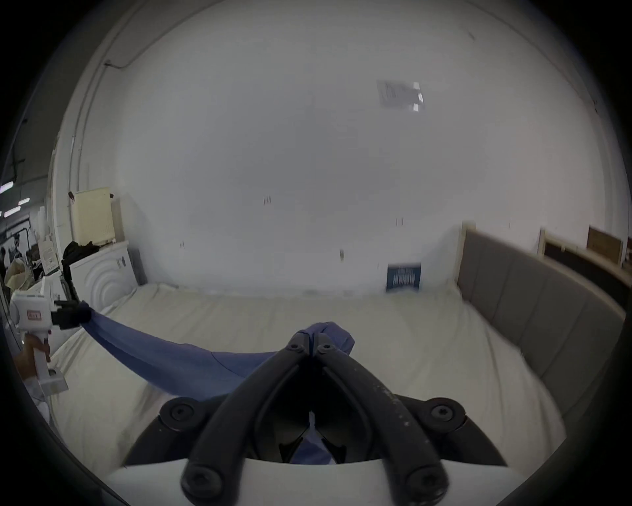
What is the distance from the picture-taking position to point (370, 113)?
2.183 ft

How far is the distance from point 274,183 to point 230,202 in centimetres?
25.6

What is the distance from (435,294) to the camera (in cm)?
74.2

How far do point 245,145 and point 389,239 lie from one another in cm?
83.5

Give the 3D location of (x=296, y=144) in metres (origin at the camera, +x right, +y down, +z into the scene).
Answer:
(-0.090, -0.492, 0.753)

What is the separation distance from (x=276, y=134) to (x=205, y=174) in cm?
44.7

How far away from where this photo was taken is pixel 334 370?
0.070m

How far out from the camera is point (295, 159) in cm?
77.4

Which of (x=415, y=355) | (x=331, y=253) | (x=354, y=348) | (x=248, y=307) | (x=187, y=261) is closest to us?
(x=415, y=355)

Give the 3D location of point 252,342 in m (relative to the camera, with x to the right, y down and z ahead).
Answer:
(-0.212, 0.296, 0.560)

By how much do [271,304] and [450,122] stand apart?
123.2 cm

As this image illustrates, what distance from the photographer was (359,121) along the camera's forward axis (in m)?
0.684

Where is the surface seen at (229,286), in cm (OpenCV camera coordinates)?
(-51.0, 19.6, 102.0)

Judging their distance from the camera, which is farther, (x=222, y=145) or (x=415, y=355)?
(x=222, y=145)

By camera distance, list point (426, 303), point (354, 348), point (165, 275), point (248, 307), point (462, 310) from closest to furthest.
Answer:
point (354, 348) < point (462, 310) < point (426, 303) < point (248, 307) < point (165, 275)

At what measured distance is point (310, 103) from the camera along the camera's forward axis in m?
0.683

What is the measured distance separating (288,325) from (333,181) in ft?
2.053

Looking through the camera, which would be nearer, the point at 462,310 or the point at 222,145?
the point at 462,310

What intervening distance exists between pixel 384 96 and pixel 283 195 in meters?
0.689

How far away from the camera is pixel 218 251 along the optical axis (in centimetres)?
96.3

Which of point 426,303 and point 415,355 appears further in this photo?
point 426,303

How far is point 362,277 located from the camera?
89.2cm

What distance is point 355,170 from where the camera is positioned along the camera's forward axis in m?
0.756
